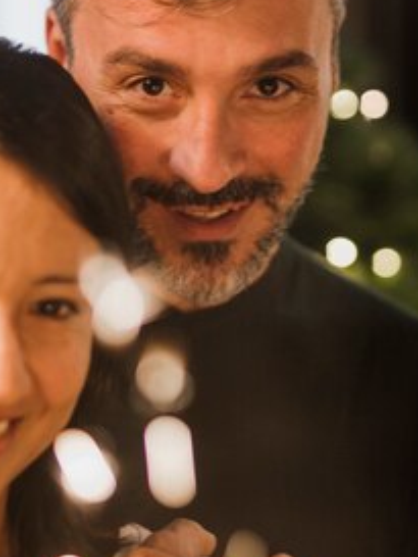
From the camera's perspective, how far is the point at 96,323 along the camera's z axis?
0.65 metres

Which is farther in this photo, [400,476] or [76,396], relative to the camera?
[400,476]

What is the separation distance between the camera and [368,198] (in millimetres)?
1879

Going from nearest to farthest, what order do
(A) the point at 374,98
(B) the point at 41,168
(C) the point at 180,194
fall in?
(B) the point at 41,168
(C) the point at 180,194
(A) the point at 374,98

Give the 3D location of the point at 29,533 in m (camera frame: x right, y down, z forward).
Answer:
(-0.08, 0.11, 0.68)

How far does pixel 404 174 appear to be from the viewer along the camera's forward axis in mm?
1873

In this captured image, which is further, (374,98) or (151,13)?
(374,98)

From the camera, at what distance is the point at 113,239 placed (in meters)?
0.65

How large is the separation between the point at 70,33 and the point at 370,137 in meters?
1.14

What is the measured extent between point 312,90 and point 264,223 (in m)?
0.07

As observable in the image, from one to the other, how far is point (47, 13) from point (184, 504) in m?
0.25

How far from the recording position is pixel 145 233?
2.40ft

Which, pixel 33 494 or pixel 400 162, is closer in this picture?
pixel 33 494

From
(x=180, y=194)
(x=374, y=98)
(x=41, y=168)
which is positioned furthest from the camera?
(x=374, y=98)

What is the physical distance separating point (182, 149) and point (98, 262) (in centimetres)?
10

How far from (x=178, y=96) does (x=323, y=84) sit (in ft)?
0.25

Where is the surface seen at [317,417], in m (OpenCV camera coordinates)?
(0.05, 0.07, 0.81)

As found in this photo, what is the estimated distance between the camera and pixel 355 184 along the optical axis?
1.85 metres

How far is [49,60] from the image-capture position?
2.15ft

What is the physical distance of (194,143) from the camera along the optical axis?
2.35ft

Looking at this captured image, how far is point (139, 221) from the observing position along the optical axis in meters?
0.73

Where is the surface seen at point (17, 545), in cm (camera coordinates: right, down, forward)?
(-8, 11, 68)

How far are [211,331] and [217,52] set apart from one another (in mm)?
163
